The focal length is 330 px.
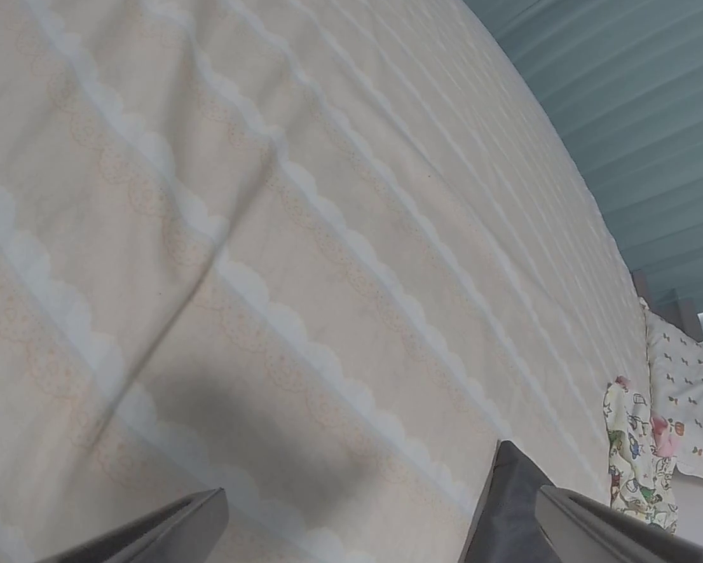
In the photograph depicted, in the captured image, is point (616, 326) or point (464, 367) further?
point (616, 326)

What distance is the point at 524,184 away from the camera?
0.49 meters

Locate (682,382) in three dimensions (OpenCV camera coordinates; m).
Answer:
(1.201, 0.316, 0.814)

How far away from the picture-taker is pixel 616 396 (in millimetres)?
455

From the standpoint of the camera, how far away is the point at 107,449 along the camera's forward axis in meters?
0.10

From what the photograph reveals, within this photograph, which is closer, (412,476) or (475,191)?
(412,476)

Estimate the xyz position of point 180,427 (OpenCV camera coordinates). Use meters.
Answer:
(-0.072, 0.058, 0.120)

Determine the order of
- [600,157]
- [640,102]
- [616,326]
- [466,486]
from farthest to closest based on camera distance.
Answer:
[600,157], [640,102], [616,326], [466,486]

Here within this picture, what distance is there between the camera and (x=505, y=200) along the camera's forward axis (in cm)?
40.3

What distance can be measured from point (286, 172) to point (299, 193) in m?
0.02

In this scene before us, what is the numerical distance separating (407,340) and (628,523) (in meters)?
0.17

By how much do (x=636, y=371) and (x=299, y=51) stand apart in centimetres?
104.3

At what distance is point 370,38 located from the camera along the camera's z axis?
341 mm

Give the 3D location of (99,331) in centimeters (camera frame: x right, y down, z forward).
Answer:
(-10.0, 1.6, 11.3)

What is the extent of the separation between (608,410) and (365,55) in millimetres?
629

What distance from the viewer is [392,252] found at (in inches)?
9.21

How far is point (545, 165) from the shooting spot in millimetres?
641

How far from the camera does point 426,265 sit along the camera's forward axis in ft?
0.83

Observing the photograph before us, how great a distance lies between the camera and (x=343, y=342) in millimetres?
184

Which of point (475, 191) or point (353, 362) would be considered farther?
point (475, 191)

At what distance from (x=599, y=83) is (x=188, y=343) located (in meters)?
1.58

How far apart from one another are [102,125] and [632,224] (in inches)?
71.23

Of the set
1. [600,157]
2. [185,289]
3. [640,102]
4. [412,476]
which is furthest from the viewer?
[600,157]
